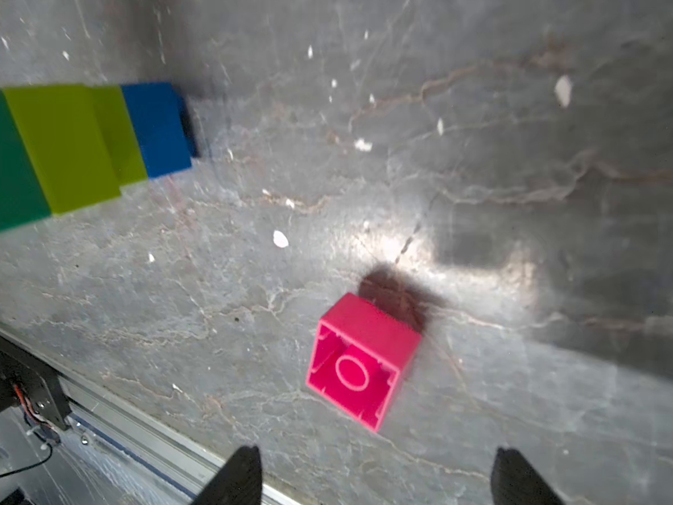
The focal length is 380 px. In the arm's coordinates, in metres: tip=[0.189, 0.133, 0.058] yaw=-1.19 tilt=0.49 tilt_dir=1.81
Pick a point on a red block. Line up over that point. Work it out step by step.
Red block: pixel (366, 346)
Going straight down, the gripper lands at: (452, 345)
Gap right in the picture ≈ -0.024 m
Gap up in the picture ≈ 0.005 m
Picture right, in the arm's axes = (cos(yaw), sin(yaw)) = (cos(-1.19), sin(-1.19)) = (0.372, -0.928)
Picture up, in the arm's axes = (-sin(yaw), cos(yaw)) = (0.928, 0.372)
Move = gap right × picture right + gap up × picture up = -0.024 × (0.372, -0.928) + 0.005 × (0.928, 0.372) = (-0.004, 0.024) m
Goal = tip + move = (0.189, 0.133) + (-0.004, 0.024) = (0.185, 0.157) m
Distance to move = √((-0.004)² + 0.024²) = 0.024 m
Lined up already (within 0.02 m)? 0.024 ≥ 0.02, so no
